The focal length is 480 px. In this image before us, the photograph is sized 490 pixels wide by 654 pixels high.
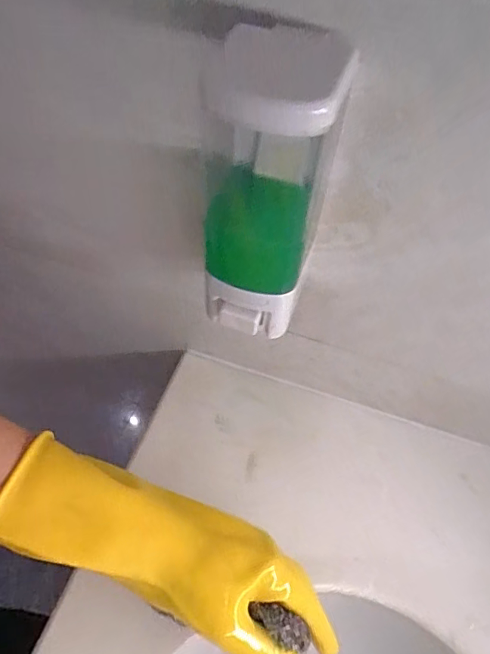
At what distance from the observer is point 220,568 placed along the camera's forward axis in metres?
0.327

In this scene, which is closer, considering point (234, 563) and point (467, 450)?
point (234, 563)

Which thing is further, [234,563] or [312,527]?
[312,527]

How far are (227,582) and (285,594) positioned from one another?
42 mm

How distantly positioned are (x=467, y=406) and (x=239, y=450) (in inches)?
9.02

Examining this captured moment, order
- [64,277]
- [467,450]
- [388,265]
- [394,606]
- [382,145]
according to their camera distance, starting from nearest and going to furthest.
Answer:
[382,145] → [388,265] → [394,606] → [467,450] → [64,277]

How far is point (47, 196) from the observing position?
461 mm

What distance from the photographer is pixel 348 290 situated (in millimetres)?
407

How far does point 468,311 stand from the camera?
1.232 feet

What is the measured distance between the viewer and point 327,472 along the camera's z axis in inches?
19.08

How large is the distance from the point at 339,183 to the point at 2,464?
0.291 m

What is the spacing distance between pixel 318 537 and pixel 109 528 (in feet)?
0.706

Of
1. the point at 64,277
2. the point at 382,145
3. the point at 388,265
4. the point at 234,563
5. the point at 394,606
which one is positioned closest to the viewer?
the point at 382,145

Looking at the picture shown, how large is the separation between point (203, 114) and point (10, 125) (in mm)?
201

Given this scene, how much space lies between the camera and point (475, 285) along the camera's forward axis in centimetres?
35.7

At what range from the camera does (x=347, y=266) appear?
15.20 inches

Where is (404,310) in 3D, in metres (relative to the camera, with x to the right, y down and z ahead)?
(0.135, -0.014, 0.403)

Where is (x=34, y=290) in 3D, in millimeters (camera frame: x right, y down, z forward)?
(-267, -47, 606)

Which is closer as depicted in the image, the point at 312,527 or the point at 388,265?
the point at 388,265

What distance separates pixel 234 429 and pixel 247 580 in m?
0.188

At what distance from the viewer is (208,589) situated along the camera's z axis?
321mm

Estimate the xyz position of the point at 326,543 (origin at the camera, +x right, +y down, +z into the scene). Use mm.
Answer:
(76, 202, 447)

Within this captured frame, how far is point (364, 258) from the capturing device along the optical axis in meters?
0.375
